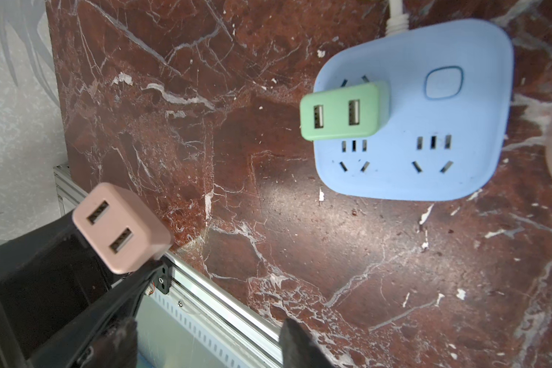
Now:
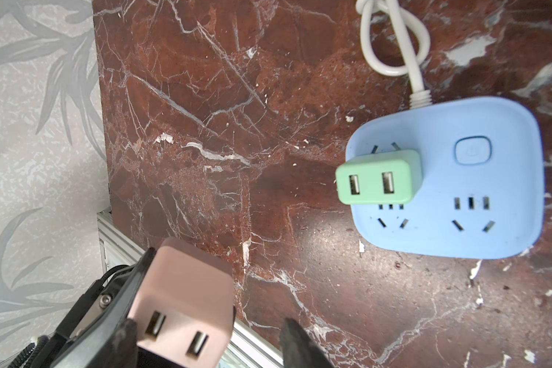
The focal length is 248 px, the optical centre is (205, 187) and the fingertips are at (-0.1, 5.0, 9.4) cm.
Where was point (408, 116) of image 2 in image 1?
[382, 44]
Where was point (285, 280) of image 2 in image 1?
[245, 232]
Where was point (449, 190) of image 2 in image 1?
[414, 129]
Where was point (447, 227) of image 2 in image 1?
[406, 169]
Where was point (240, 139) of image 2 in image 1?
[204, 79]
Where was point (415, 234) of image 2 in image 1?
[374, 177]
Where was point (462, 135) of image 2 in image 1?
[435, 65]
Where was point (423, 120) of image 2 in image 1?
[397, 49]
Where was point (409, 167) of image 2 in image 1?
[377, 95]
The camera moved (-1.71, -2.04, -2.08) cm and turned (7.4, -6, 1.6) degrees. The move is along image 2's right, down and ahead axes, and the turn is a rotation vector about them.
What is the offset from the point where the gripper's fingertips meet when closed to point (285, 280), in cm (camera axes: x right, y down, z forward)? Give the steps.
Match in image 1: (245, 232)
Lens distortion: small, but non-square pixels can throw off triangulation
Depth ≈ 30.5 cm
Right of the camera ≈ 9.8 cm
Down from the camera ≈ 10.7 cm
Offset = (right, down, depth) - fingertips = (9.8, 10.7, 30.5) - (-0.1, 5.0, 9.4) = (9.9, 5.7, 21.1) cm
If I closed now, would that point be between the fingertips? no
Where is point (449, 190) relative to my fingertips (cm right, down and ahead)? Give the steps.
Match in image 1: (414, 129)
Lens distortion: small, but non-square pixels can throw off triangulation
Depth ≈ 16.5 cm
Right of the camera = (x - centre x) · depth / focal length = (449 - 205) · 16.5 / 248 = 16.2 cm
Down from the camera = (y - centre y) · depth / focal length = (190 - 187) · 16.5 / 248 = 0.2 cm
Offset = (right, down, depth) - fingertips = (16.2, 0.2, 16.5) - (-0.1, 5.0, 9.4) = (16.3, -4.8, 7.1) cm
If I closed now, would that point be between the fingertips? no
